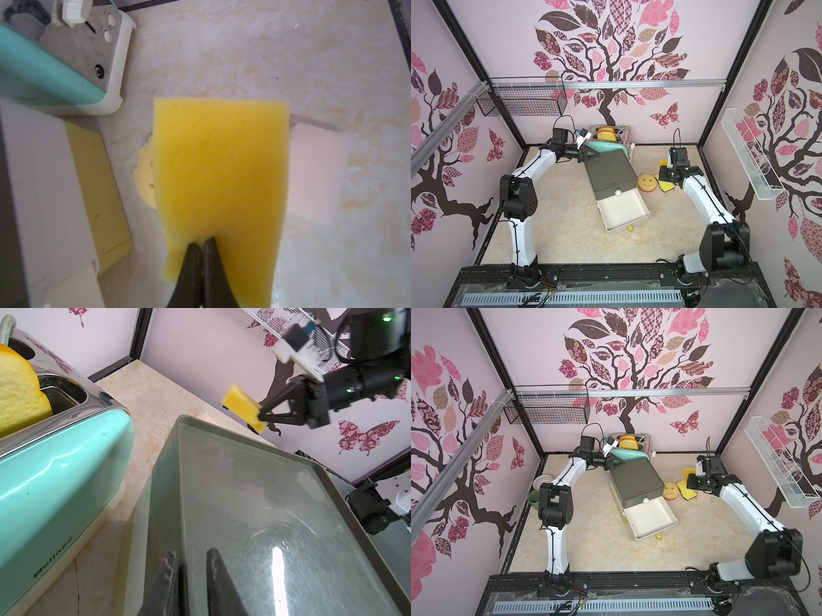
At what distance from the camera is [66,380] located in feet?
0.54

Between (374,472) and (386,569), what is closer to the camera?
(386,569)

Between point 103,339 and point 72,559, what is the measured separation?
50.5cm

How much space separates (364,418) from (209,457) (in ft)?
2.58

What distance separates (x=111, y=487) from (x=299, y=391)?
0.32 m

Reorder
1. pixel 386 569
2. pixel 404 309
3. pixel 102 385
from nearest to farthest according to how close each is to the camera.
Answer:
pixel 386 569, pixel 404 309, pixel 102 385

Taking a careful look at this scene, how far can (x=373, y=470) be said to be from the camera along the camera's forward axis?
832mm

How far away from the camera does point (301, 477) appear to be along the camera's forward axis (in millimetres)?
244

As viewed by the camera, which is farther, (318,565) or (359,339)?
(359,339)

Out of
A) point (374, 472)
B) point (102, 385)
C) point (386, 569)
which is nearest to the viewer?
point (386, 569)

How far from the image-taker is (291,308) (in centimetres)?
56.6

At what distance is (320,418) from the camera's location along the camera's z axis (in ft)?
1.06

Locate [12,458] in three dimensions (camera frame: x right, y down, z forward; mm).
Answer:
(-111, -2, 102)

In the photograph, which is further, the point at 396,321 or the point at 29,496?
the point at 396,321

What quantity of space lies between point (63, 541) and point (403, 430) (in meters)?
0.99

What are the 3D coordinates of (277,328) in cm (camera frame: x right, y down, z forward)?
(21.8, -38.2, 59.8)

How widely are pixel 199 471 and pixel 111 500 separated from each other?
0.573 feet

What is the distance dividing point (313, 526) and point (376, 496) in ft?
1.44

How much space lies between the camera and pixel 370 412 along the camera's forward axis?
705 mm

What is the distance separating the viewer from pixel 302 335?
29.4cm

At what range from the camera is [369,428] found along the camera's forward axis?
2.419 feet

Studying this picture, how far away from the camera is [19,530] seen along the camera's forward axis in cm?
11.3

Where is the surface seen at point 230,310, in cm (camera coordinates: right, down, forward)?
(7.5, -44.2, 59.4)
